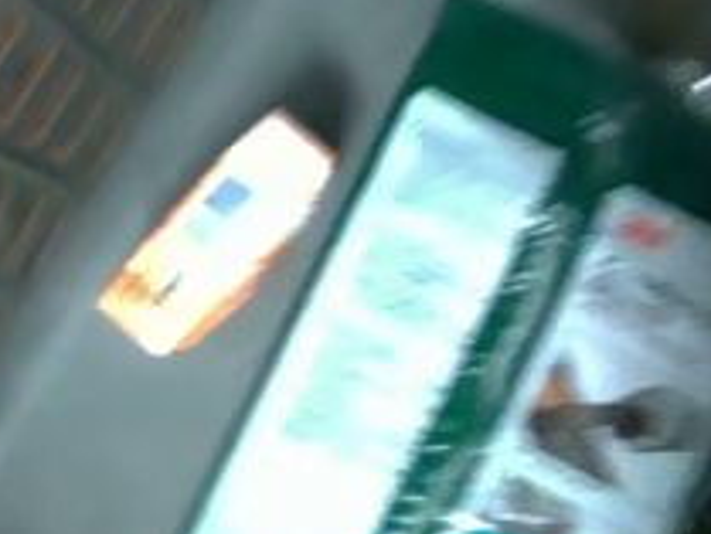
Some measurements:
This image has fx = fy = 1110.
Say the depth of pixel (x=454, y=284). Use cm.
34.6 cm.
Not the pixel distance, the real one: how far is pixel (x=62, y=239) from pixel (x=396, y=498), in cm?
12.9 cm.
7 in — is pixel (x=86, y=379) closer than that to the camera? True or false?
False.
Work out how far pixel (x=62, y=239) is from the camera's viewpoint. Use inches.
13.4 in.
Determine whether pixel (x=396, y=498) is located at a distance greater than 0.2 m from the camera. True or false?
True.
